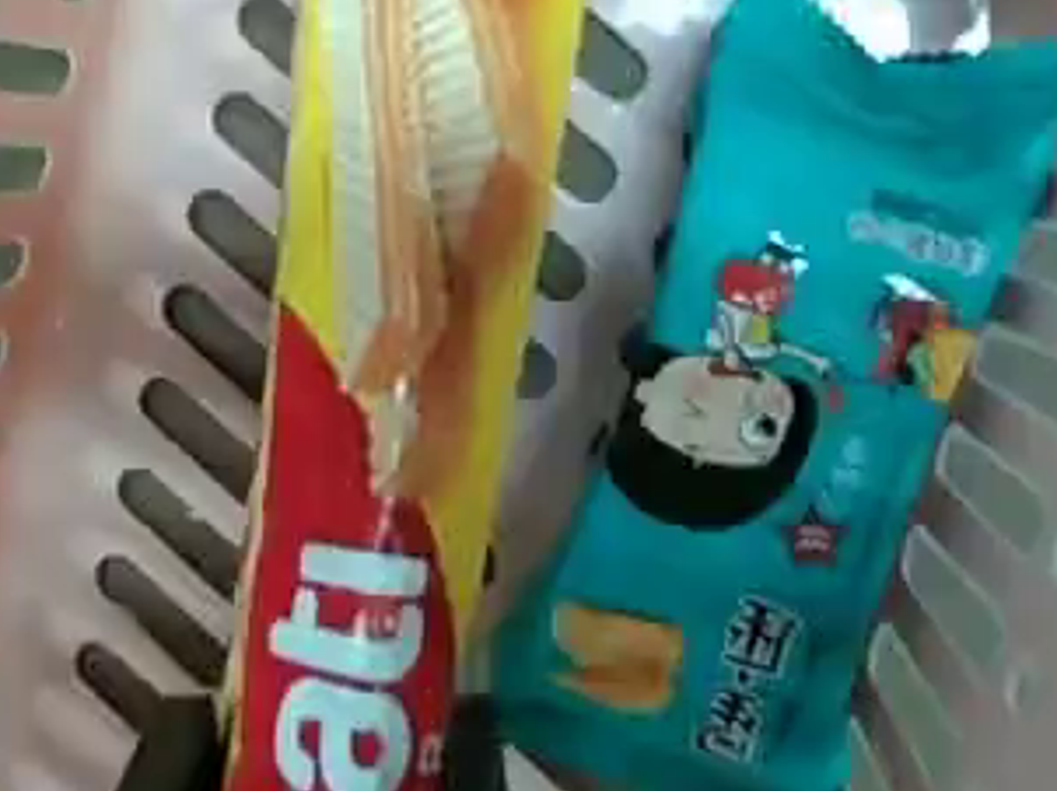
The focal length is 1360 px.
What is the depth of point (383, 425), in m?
0.118
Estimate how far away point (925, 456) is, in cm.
19.7
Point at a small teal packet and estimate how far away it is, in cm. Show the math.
Position in the image: (677, 659)
Edge pixels: (623, 351), (932, 454)
Span in pixels = sqrt((932 - 623)^2 + (454 - 351)^2) = 326 px
Physical span ≈ 4.7 cm
Depth = focal length * physical span / span in pixels = 1360 * 4.7 / 326 = 19.6 cm
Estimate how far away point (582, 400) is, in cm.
24.0
